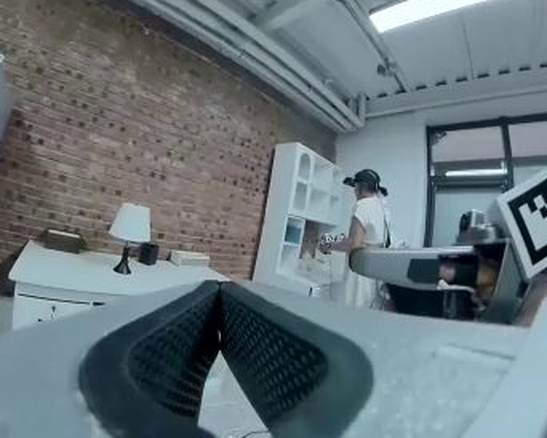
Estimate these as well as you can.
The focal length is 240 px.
the surface at (298,210) observed depth = 224.3 cm.
sensor-to-surface at (10,264) distance = 89.7 cm.
the surface at (298,32) distance to camera = 192.4 cm.
the surface at (199,221) camera distance = 183.5 cm.
